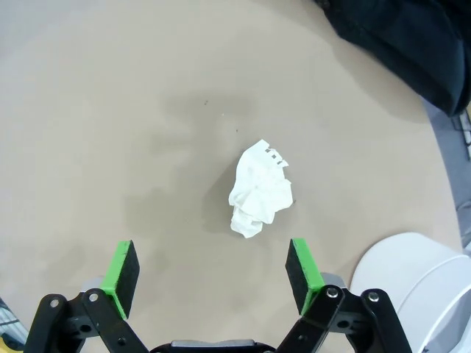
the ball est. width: 0.065 metres.
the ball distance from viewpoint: 0.228 metres.
